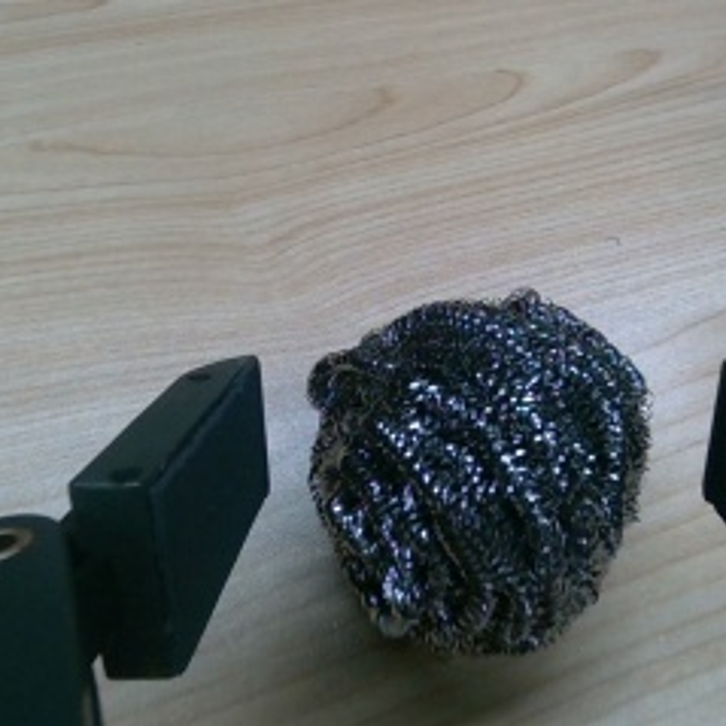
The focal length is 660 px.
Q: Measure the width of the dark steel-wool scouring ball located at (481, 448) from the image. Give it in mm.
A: Edge to edge, the dark steel-wool scouring ball located at (481, 448) spans 51mm.
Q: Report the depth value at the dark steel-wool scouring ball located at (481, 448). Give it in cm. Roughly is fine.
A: The dark steel-wool scouring ball located at (481, 448) lies at roughly 9cm from the camera.
